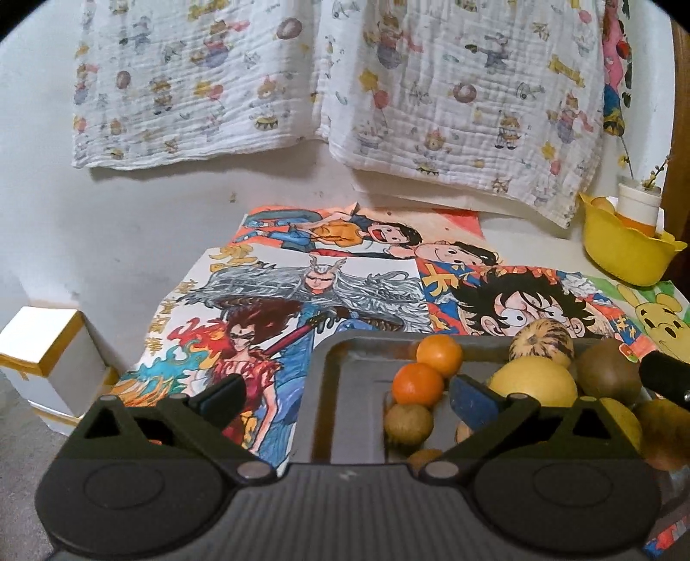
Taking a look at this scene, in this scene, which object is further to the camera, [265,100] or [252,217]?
[252,217]

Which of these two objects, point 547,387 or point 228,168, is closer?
point 547,387

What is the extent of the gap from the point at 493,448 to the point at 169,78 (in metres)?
0.584

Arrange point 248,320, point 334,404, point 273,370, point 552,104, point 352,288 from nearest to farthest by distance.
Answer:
point 334,404, point 273,370, point 248,320, point 352,288, point 552,104

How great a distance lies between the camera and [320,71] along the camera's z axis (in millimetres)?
367

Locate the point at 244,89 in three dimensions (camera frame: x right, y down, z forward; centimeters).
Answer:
(-15.1, -30.4, 37.3)

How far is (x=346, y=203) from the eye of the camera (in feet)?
1.634

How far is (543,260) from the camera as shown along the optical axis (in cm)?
41.8

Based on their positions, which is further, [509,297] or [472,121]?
[472,121]

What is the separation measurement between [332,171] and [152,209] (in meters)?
0.346

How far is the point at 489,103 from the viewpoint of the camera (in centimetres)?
37.2

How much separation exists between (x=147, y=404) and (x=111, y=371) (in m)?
0.838

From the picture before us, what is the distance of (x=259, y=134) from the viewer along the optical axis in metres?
0.400

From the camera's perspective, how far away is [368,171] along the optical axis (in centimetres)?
44.0

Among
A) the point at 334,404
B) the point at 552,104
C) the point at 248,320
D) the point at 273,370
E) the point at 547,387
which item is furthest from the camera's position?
the point at 552,104

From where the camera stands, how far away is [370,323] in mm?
272

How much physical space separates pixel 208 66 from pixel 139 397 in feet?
1.519

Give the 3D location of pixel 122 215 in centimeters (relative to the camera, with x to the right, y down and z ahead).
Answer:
(-45.2, -16.7, 50.6)

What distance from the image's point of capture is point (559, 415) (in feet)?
0.251

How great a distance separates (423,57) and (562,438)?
46.6 centimetres

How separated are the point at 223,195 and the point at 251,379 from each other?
384 millimetres

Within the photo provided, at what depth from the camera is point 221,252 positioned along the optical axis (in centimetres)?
34.8

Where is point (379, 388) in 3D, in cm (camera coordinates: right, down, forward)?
(2.2, 6.3, 21.9)
